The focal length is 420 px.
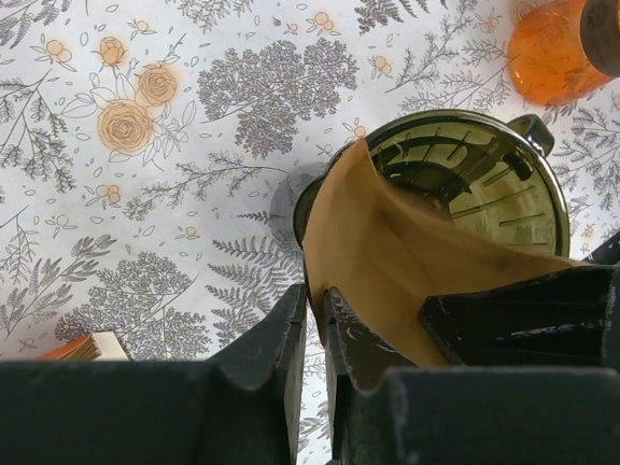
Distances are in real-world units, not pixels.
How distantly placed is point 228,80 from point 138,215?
5.05 inches

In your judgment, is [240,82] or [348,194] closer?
[348,194]

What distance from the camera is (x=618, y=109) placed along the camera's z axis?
406 mm

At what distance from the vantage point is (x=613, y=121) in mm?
406

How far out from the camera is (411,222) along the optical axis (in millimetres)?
188

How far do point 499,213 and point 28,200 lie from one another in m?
0.32

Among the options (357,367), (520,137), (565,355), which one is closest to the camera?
(357,367)

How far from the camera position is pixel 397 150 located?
0.592 feet

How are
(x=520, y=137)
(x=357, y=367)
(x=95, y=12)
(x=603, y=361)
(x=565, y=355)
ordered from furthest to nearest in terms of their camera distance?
(x=95, y=12), (x=520, y=137), (x=565, y=355), (x=603, y=361), (x=357, y=367)

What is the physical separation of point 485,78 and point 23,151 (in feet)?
1.26

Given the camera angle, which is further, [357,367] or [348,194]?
[348,194]

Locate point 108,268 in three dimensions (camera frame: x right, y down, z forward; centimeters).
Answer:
(-15.8, 2.8, 32.9)

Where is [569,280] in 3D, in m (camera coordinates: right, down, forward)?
(0.089, 0.016, 0.141)

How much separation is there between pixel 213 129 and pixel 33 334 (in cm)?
21.0

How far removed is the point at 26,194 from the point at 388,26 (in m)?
0.32

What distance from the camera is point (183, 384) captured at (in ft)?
0.13

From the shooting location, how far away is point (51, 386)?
0.109 feet

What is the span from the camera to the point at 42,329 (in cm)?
32.3

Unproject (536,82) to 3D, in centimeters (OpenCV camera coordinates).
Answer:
(20.0, -13.3, 36.5)

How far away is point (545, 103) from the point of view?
15.15 inches

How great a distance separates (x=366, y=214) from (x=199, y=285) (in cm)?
21.1

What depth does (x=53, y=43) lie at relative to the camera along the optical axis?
0.31m

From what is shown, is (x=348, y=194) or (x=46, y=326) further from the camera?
(x=46, y=326)
